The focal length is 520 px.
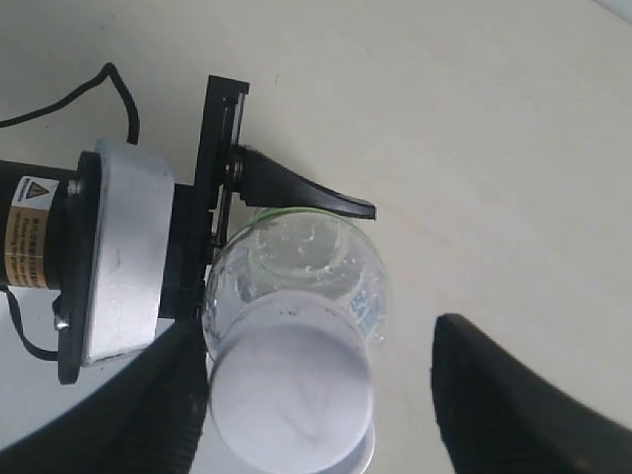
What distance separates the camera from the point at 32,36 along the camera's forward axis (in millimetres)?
394

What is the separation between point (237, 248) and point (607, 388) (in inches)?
10.59

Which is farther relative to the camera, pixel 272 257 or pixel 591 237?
pixel 591 237

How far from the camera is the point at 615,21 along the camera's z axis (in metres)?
0.357

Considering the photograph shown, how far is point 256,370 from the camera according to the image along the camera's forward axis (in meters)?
0.115

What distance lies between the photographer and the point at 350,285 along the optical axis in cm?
16.9

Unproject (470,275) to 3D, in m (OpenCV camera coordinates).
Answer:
(0.101, 0.025, 0.343)

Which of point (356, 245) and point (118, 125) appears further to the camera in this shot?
point (118, 125)

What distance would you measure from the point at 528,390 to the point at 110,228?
0.127 m

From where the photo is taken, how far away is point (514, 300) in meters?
0.338

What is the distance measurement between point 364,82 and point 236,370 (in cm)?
29.2

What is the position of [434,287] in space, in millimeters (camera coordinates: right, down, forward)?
(78, 33, 343)

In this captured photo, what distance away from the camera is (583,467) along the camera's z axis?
64mm

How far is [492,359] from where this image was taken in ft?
0.313

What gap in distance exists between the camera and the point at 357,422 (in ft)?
0.375

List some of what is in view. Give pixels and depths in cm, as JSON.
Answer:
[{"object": "cap", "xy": [291, 401], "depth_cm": 11.4}]

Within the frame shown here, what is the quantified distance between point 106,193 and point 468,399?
11.9 centimetres

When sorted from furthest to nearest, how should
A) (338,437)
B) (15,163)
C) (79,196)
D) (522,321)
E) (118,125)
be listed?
1. (118,125)
2. (522,321)
3. (15,163)
4. (79,196)
5. (338,437)
